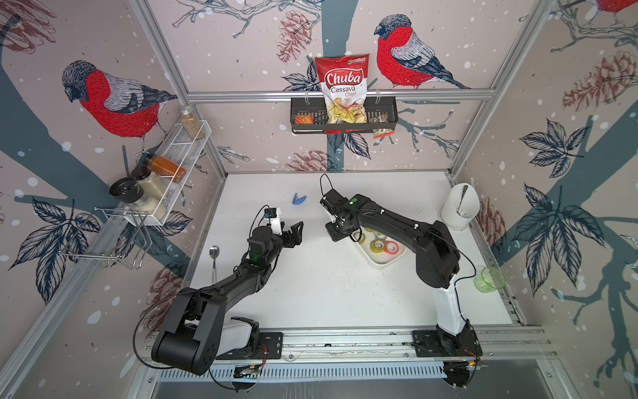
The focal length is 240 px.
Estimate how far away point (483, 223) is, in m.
1.051
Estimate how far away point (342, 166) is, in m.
1.262
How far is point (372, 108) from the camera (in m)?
0.951
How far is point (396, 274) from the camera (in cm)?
89.5
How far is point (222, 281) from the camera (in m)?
0.545
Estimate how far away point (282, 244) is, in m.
0.776
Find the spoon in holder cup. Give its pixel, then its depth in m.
(460, 212), 1.037 m
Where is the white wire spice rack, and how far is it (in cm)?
(186, 142), 89.6 cm
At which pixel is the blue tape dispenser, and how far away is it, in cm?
(297, 201), 108.9 cm
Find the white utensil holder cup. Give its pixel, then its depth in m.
(460, 207), 0.978 m
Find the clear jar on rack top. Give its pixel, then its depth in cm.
(190, 121), 85.4 cm
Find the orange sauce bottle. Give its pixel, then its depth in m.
(162, 166), 0.728 m
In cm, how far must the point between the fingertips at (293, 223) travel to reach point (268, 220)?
13.9
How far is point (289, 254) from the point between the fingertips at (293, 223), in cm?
14.5
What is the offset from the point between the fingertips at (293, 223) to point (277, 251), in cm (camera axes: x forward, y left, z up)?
-12.9, 3.5, -7.0
